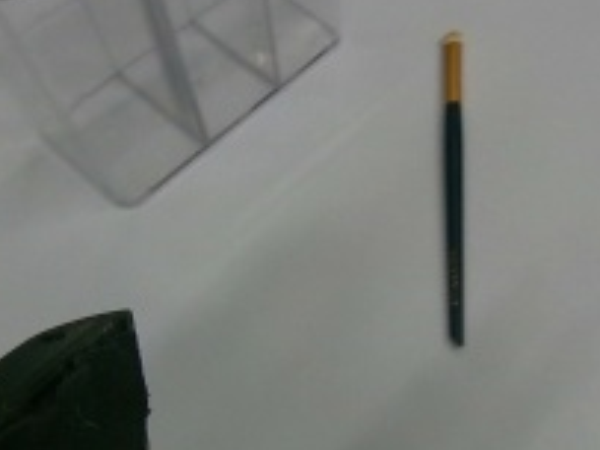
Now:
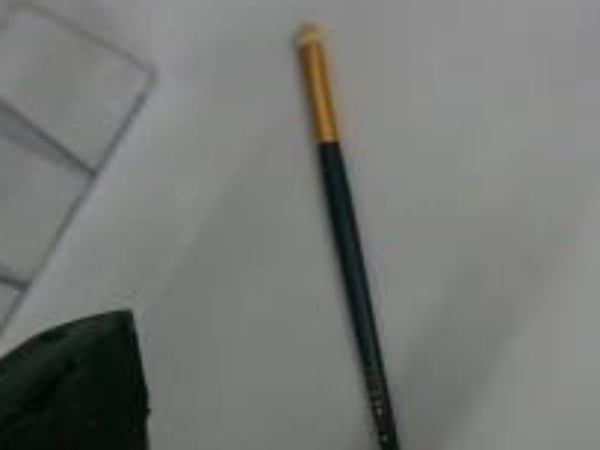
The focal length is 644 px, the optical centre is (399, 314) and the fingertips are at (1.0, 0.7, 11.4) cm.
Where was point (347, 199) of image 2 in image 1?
[459, 143]
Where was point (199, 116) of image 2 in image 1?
[363, 71]
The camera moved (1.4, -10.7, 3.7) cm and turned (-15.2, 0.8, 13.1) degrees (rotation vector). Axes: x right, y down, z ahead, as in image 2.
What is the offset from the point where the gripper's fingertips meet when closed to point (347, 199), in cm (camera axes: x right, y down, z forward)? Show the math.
Same point in image 1: (459, 143)
Lens distortion: small
Without the rotation = (459, 143) rotated by (15.2, -0.8, -13.1) degrees = (390, -67)
Disparity in y = -67 - 199 = -266 px
Pixels from centre = -67 - 314 = -381 px
Depth = (focal length * move down - pixels from centre * move ahead) / disparity = (644 * (-10.7) - (-381) * 3.7) / (-266) = (-6890.8 - (-1409.7)) / (-266) = -5481.1 / (-266) = 20.6 cm
Right of the camera = (x - centre x) * depth / focal length = (347 - 399) * 20.6 / 644 = -1.7 cm
Down from the camera = (y - centre y) * depth / focal length = (199 - 314) * 20.6 / 644 = -3.7 cm
Offset = (right, down, depth) - fingertips = (-1.7, -3.7, 20.6) - (1.0, 0.7, 11.4) = (-2.7, -4.4, 9.2) cm
Between the fingers? no
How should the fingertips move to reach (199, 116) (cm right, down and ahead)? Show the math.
Same point in image 1: (363, 71)
Lens distortion: small
Without the rotation = (363, 71) rotated by (15.2, -0.8, -13.1) degrees = (264, -132)
Disparity in y = -132 - 116 = -248 px
Pixels from centre = -132 - 314 = -446 px
Depth = (focal length * move down - pixels from centre * move ahead) / disparity = (644 * (-10.7) - (-446) * 3.7) / (-248) = (-6890.8 - (-1650.2)) / (-248) = -5240.6 / (-248) = 21.1 cm
Right of the camera = (x - centre x) * depth / focal length = (199 - 399) * 21.1 / 644 = -6.6 cm
Down from the camera = (y - centre y) * depth / focal length = (116 - 314) * 21.1 / 644 = -6.5 cm
Offset = (right, down, depth) - fingertips = (-6.6, -6.5, 21.1) - (1.0, 0.7, 11.4) = (-7.6, -7.2, 9.7) cm
Between the fingers? no
